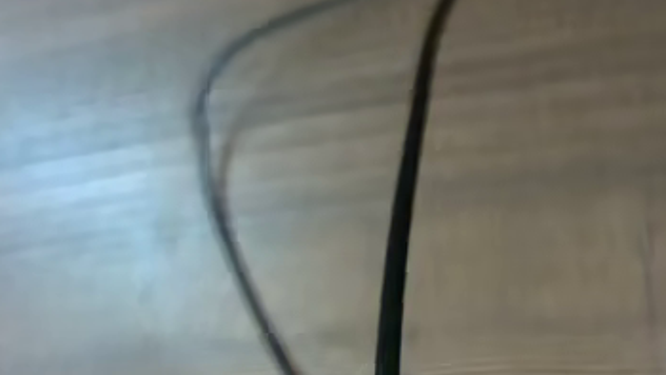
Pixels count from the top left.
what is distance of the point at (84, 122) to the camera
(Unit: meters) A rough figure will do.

The depth is 0.30 metres.

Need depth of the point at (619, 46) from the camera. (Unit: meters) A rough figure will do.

The camera is 0.23 metres from the point at (619, 46).

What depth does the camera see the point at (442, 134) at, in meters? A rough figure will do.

0.25 metres or so.

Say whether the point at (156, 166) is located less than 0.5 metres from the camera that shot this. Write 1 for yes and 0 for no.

1

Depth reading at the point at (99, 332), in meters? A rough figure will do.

0.30 metres.

